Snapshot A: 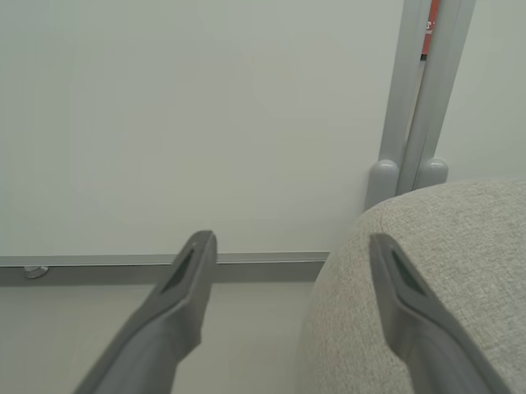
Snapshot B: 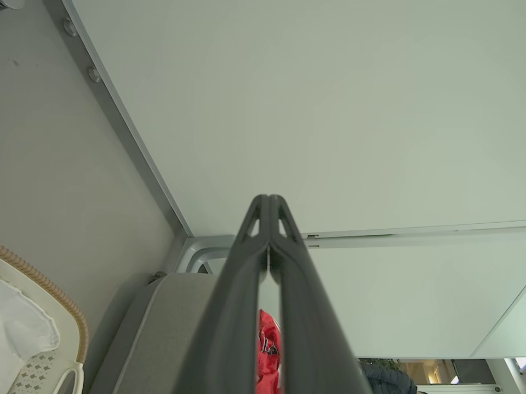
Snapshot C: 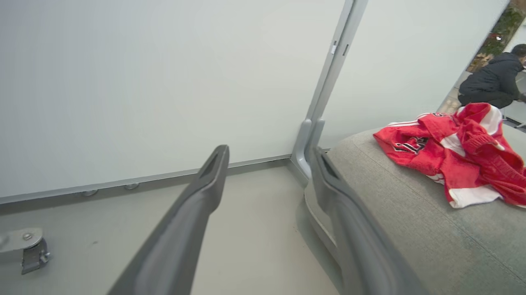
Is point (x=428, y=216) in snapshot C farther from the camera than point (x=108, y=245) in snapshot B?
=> no
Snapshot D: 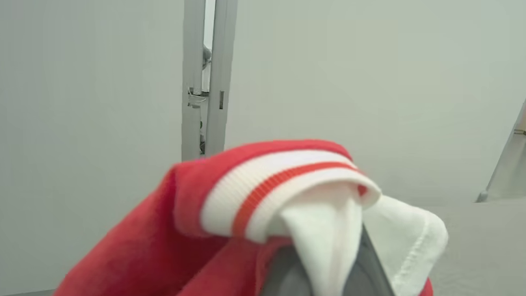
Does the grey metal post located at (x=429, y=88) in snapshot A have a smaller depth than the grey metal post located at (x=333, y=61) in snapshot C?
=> yes
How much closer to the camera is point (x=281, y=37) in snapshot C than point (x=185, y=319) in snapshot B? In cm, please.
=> 9.5 cm
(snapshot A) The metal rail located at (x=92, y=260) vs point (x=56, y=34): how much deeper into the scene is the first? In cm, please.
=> approximately 15.2 cm
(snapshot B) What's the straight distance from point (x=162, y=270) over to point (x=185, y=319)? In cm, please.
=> approximately 28.4 cm
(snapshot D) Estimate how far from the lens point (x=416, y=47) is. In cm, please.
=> approximately 72.5 cm
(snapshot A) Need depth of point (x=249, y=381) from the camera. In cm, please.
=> approximately 49.0 cm
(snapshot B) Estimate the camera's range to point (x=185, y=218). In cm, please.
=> approximately 83.7 cm
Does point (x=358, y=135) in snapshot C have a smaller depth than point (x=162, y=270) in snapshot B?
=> yes
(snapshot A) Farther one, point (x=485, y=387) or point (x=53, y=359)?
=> point (x=53, y=359)
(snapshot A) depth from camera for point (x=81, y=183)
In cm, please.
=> approximately 54.5 cm
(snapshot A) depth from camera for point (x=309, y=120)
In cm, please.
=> approximately 50.2 cm
